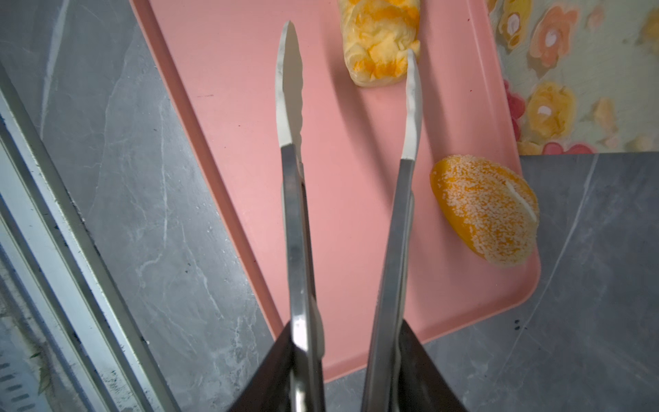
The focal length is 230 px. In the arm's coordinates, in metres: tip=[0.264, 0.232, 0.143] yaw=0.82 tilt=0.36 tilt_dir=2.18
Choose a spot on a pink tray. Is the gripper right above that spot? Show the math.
Pink tray: pixel (214, 40)
Where the gripper would land: (331, 238)
Error right in the picture ~ -0.098 m
Error up in the picture ~ 0.163 m
Picture right, in the arm's axes = (cos(yaw), sin(yaw)) = (cos(0.82), sin(0.82)) = (0.682, 0.731)
Picture up, in the arm's axes = (-sin(yaw), cos(yaw)) = (-0.731, 0.682)
Move = error right * picture right + error up * picture up = -0.098 * (0.682, 0.731) + 0.163 * (-0.731, 0.682) = (-0.186, 0.040) m
Target = tip + move = (0.264, 0.232) + (-0.186, 0.040) = (0.078, 0.272) m
Length of the move = sqrt((-0.186)**2 + 0.040**2) = 0.190 m
Lined up (within 0.02 m)? 0.190 >= 0.02, so no
